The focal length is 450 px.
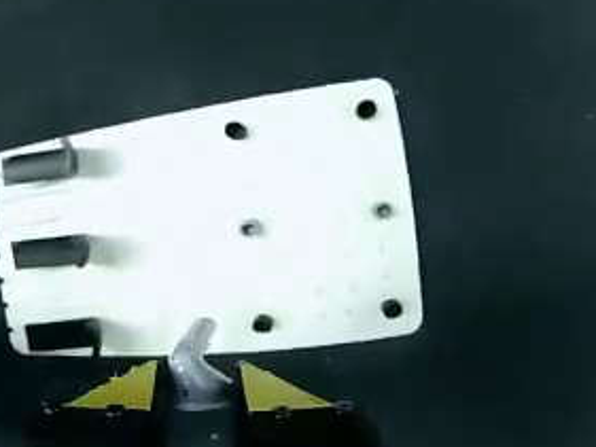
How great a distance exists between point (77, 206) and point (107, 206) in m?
0.024

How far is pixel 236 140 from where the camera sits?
0.270 metres

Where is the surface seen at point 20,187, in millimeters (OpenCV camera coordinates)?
(-201, -25, 280)

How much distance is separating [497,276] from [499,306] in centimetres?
2.0

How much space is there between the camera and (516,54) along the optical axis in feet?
0.868

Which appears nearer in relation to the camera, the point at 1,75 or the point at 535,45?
the point at 535,45

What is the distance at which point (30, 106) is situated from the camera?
0.284 meters

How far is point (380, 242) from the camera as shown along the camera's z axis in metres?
0.270

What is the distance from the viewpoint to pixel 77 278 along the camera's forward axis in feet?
0.925

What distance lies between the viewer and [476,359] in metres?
0.279

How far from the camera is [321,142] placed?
26.8cm

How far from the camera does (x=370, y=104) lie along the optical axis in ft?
0.861

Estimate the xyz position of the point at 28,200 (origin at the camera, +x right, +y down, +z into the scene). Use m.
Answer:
(-0.192, -0.015, 0.280)

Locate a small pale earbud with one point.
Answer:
[191, 361]

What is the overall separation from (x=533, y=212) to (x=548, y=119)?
0.063 meters

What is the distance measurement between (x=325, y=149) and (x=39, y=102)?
0.697 feet
